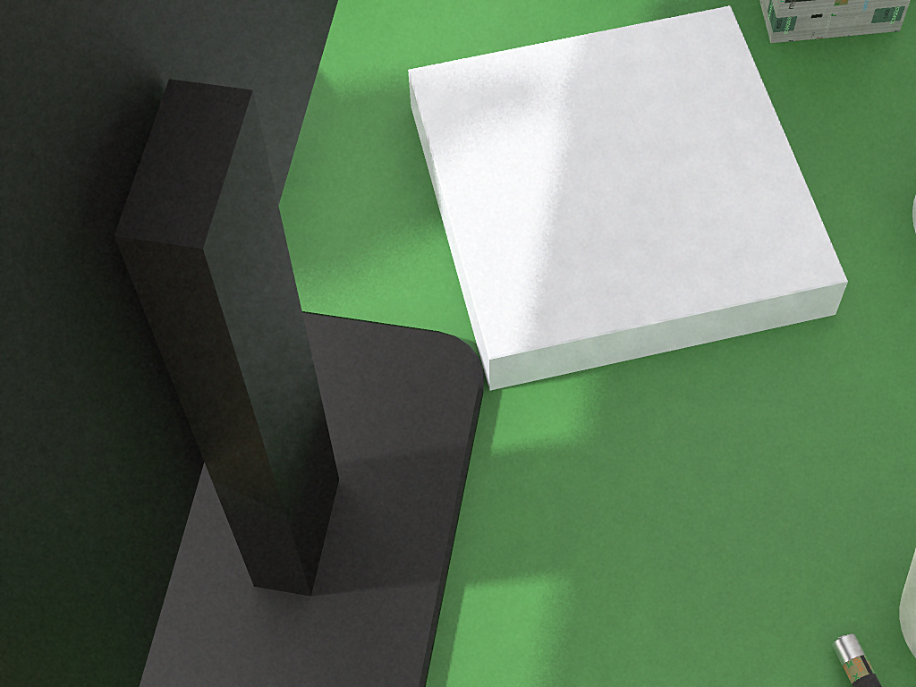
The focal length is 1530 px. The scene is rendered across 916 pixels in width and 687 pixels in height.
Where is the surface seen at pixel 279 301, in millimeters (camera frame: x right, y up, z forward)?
(-60, 14, 509)

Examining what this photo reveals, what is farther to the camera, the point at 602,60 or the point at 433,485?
the point at 602,60

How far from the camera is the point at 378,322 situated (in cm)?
71.4

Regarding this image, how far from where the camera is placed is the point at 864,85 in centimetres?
78.6

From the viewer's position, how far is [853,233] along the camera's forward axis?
74.1 centimetres

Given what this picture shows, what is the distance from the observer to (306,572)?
628 millimetres

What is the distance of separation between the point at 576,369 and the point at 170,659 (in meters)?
0.223

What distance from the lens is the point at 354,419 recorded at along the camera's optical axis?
687 mm

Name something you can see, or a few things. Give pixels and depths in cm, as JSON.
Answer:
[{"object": "battery", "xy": [855, 662], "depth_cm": 62.6}]

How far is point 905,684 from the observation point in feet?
2.073

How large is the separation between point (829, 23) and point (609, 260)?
0.199 m

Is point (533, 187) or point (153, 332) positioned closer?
point (153, 332)

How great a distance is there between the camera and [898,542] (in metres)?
0.663

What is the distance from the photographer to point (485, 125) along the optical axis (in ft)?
2.429

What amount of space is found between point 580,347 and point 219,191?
0.296 m

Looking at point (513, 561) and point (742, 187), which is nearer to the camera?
point (513, 561)

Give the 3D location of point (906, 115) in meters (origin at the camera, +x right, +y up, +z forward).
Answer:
(0.228, 0.116, 0.776)

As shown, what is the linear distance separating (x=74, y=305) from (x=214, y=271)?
0.044 metres
